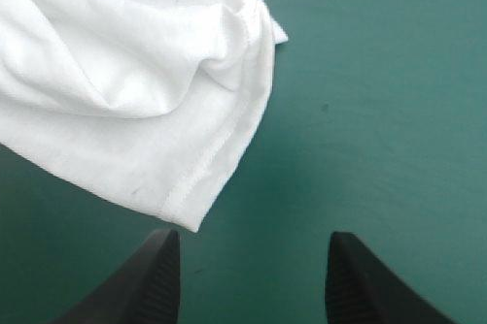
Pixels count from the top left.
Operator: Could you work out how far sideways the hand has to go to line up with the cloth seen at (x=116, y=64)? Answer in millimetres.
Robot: left: 66 mm
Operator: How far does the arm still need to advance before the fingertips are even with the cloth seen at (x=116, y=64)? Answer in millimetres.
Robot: approx. 128 mm
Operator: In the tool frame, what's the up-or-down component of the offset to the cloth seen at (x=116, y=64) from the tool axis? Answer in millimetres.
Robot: up: 25 mm
